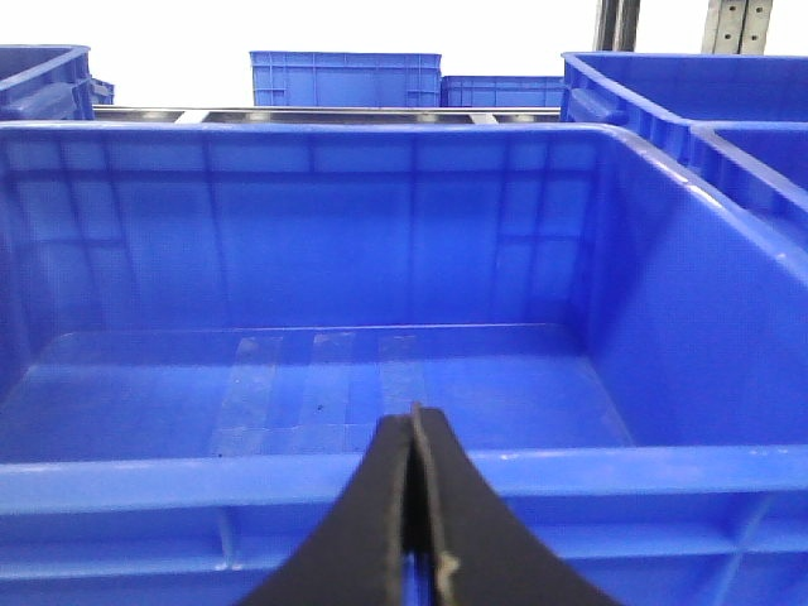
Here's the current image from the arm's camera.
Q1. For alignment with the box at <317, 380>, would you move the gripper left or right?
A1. left

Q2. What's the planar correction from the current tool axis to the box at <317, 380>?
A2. left by 6.3 centimetres; down by 14.3 centimetres

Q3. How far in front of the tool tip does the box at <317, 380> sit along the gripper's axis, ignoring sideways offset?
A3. 28.7 centimetres

